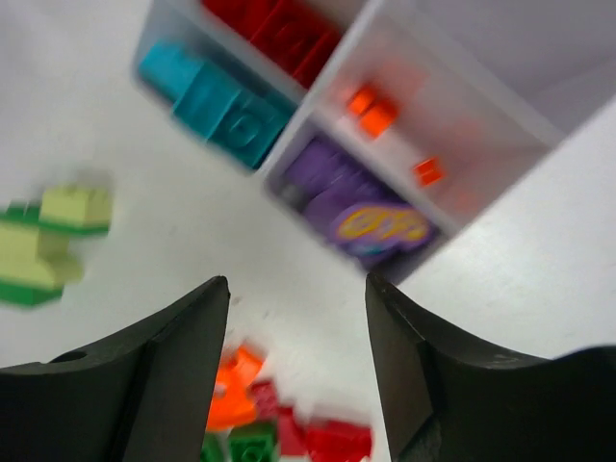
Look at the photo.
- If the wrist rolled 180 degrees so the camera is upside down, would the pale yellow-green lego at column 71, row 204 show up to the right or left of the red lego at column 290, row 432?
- Right.
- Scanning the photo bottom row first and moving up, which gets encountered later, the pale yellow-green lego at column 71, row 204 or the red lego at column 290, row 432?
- The pale yellow-green lego.
